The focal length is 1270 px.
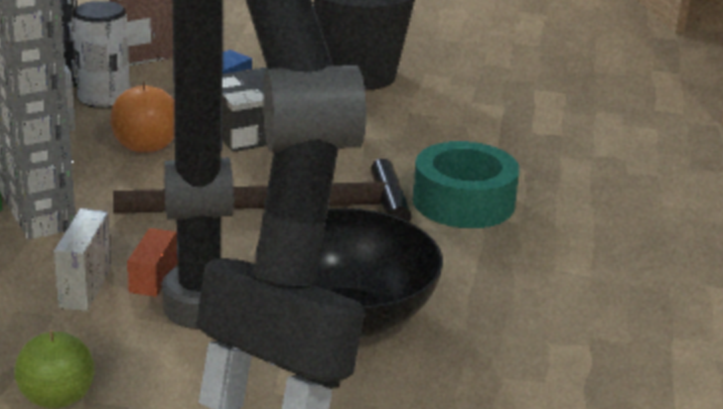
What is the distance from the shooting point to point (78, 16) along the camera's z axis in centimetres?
153.4

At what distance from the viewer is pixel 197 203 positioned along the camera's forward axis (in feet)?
3.692

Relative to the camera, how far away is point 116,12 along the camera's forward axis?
1.544m

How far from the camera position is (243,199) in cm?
136.9

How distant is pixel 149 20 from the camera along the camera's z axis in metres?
1.690

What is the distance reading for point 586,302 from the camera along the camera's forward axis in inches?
49.59
